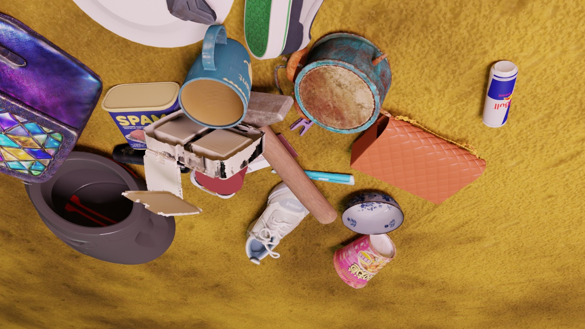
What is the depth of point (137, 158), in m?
0.711
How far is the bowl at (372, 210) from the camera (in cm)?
79.0
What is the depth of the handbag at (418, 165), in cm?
65.3
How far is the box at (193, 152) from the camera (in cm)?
54.8
